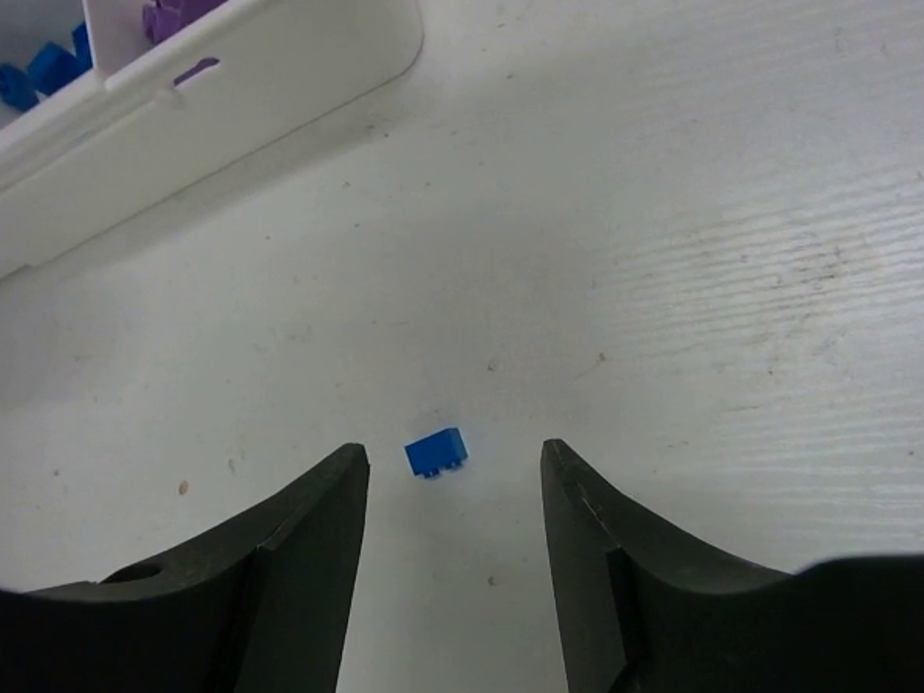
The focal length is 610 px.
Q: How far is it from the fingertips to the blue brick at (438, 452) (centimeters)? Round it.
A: 3 centimeters
